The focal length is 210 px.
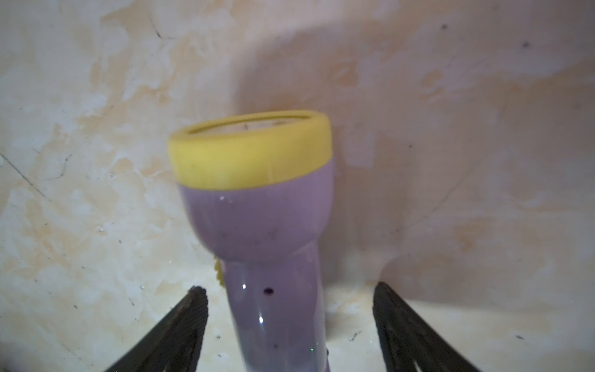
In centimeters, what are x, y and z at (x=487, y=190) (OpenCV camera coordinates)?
(7.6, 0.4, 8.0)

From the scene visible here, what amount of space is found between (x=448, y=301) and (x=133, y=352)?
0.12 metres

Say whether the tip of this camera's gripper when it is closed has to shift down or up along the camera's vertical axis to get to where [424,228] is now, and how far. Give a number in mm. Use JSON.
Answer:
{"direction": "up", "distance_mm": 31}

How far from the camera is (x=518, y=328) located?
9.5cm

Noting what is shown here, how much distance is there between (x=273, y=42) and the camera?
0.08 m

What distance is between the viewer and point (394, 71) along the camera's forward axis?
0.241 feet

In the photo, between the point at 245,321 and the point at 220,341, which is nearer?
the point at 245,321

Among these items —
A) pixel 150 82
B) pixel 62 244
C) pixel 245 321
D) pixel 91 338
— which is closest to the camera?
pixel 245 321

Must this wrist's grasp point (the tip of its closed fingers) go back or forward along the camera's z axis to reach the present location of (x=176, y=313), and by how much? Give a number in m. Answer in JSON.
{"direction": "back", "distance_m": 0.019}

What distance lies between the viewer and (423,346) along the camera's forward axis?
6.3cm

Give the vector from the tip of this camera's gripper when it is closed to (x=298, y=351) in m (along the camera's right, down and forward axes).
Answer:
(0.002, 0.005, -0.024)

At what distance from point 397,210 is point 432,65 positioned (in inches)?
2.03

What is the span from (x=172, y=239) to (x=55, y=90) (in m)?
0.09

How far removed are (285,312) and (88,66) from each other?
125 mm

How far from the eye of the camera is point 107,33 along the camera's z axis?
0.09 metres

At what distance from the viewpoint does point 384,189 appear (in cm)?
8.6

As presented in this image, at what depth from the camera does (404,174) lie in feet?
0.27

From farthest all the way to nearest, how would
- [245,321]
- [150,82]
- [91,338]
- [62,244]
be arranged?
[91,338]
[62,244]
[150,82]
[245,321]

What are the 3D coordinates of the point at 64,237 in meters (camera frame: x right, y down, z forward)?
(-0.138, 0.034, 0.127)

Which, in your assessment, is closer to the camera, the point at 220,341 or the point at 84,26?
the point at 84,26

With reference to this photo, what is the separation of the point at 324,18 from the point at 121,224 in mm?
137

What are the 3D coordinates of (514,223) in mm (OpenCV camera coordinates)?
(88, 16, 82)

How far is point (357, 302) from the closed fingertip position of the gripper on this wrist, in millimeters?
36

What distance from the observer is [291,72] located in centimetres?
7.9

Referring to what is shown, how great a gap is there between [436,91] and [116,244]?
6.78 inches

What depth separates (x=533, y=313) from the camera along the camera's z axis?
9.2 cm

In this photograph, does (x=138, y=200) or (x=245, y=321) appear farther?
(x=138, y=200)
